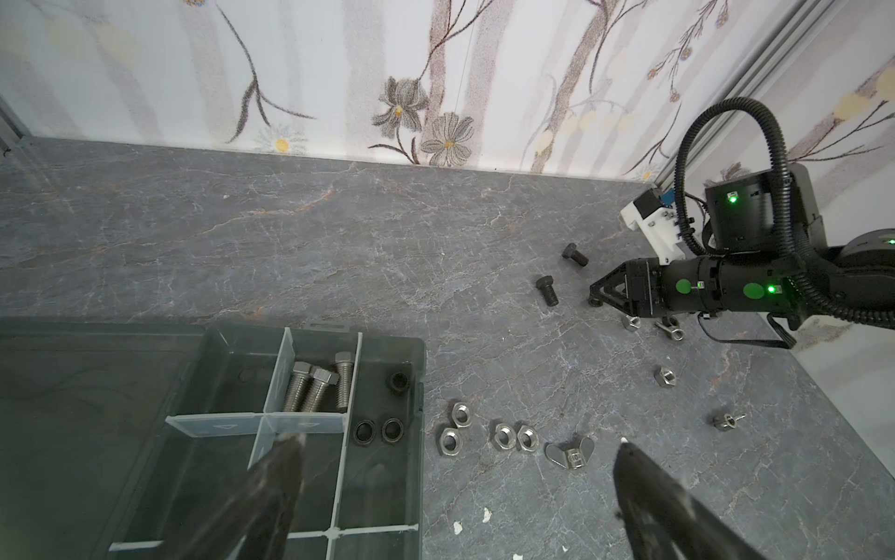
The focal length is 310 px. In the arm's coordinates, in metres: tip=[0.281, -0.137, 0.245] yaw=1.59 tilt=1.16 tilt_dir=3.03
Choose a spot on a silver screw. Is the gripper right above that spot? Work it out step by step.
Silver screw: pixel (343, 356)
Spot straight below the gripper: (382, 514)
Gap right in the picture ≈ -0.057 m
Gap up in the picture ≈ 0.119 m
Picture right, in the arm's axes = (cos(yaw), sin(yaw)) = (cos(1.59), sin(1.59)) = (-0.019, 1.000)
Picture up, in the arm's axes = (-sin(yaw), cos(yaw)) = (-1.000, -0.019)
Move = gap right · picture right + gap up · picture up = -0.057 · (-0.019, 1.000) + 0.119 · (-1.000, -0.019) = (-0.118, -0.059) m
Goal = tip + move = (0.281, -0.137) + (-0.118, -0.059) = (0.163, -0.196) m
Length of the move = √((-0.118)² + (-0.059)²) = 0.132 m
Lined up (within 0.02 m)? 0.132 ≥ 0.02, so no
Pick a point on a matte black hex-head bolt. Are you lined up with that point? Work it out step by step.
Matte black hex-head bolt: pixel (545, 283)
Spot straight below the gripper: (382, 514)
Gap right in the picture ≈ 0.200 m
Gap up in the picture ≈ 0.257 m
Picture right, in the arm's axes = (cos(yaw), sin(yaw)) = (cos(1.59), sin(1.59)) = (-0.019, 1.000)
Picture up, in the arm's axes = (-sin(yaw), cos(yaw)) = (-1.000, -0.019)
Move = gap right · picture right + gap up · picture up = 0.200 · (-0.019, 1.000) + 0.257 · (-1.000, -0.019) = (-0.261, 0.195) m
Goal = tip + move = (0.281, -0.137) + (-0.261, 0.195) = (0.020, 0.058) m
Length of the move = √((-0.261)² + 0.195²) = 0.326 m
Lined up (within 0.02 m)? 0.326 ≥ 0.02, so no
